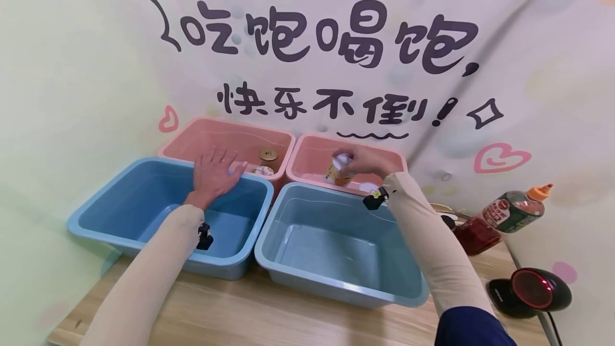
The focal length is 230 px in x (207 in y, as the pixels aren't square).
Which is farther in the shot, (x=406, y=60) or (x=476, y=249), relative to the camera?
(x=476, y=249)

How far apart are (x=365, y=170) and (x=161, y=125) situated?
506 mm

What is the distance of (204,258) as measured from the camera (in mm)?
387

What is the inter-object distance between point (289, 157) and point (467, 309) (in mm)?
482

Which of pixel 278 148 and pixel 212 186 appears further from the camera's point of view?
pixel 278 148

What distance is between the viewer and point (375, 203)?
44.8cm

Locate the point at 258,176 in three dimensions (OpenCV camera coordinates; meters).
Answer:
(-0.121, 0.010, 0.550)

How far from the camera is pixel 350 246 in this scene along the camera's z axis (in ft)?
2.085

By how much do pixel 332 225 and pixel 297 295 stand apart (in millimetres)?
208

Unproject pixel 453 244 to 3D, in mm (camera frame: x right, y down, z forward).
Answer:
(207, 112, 327)

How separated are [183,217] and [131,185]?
25.2 cm

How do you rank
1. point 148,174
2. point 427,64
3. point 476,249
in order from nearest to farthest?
1. point 427,64
2. point 148,174
3. point 476,249

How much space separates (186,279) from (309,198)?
1.138 feet

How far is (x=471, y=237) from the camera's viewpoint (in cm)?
62.6

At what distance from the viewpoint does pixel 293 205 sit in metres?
0.602

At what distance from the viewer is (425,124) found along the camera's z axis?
60.2cm

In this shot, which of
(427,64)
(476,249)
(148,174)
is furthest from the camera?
(476,249)

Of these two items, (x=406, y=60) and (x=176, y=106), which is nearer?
(x=406, y=60)

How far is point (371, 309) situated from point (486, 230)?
0.366 m

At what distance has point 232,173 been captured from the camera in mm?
522

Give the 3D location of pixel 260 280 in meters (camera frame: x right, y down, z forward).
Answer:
(-0.113, 0.279, 0.538)

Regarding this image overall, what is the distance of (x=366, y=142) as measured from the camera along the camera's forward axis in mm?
705

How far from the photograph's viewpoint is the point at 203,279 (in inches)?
20.68
